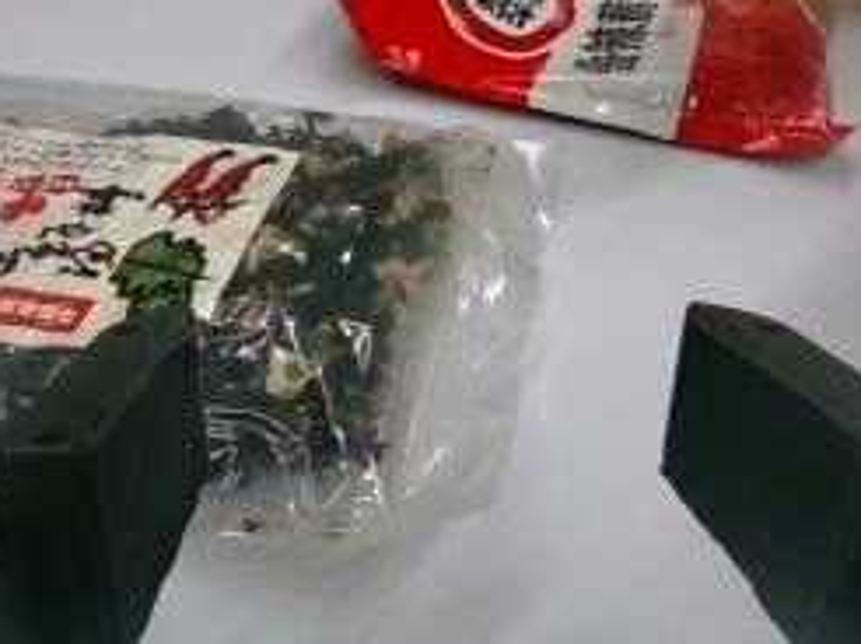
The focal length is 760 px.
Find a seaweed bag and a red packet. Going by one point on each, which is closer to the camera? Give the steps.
Seaweed bag: at (8, 208), depth ~ 23.1 cm
Red packet: at (666, 54), depth ~ 31.1 cm
Depths: 23.1 < 31.1
Closer to the camera: seaweed bag
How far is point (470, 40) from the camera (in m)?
0.324
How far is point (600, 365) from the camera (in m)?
0.226
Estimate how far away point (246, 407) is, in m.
0.186
